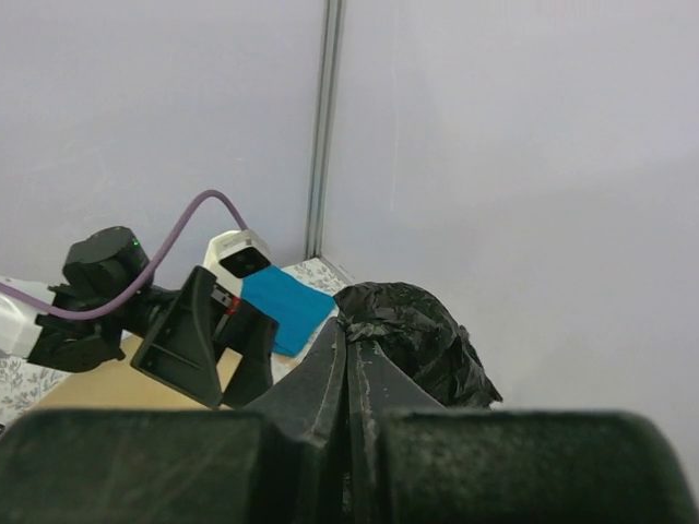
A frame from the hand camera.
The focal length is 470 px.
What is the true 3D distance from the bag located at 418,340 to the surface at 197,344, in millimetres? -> Estimated: 291 mm.
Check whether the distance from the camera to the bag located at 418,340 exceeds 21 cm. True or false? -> False
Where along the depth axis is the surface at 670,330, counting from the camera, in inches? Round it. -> Close to 23 in.
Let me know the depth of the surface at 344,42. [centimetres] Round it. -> I'd say 92 cm.
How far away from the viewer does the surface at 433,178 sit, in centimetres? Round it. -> I'd say 84 cm.
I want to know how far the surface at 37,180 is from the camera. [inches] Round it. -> Maybe 30 in.
